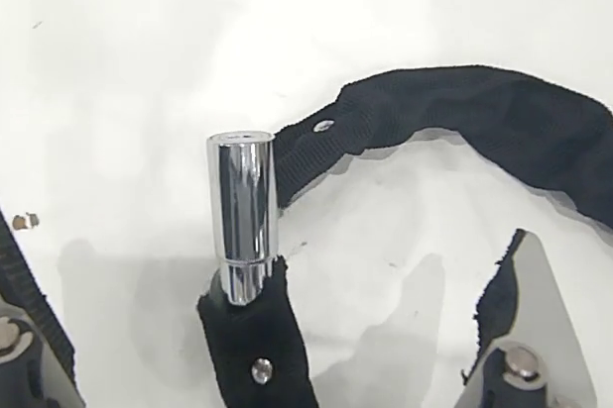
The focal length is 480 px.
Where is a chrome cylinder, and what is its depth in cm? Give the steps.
Position in the image: (240, 218)
Endpoints: (240, 131), (249, 303)
Apparent span = sqrt((249 - 240)**2 + (303 - 131)**2) = 172 px
Actual span ~ 4.7 cm
Depth = focal length * actual span / apparent span = 480 * 4.7 / 172 = 13.1 cm
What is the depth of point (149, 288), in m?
0.16
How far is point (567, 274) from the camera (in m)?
0.16
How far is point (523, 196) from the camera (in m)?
0.17
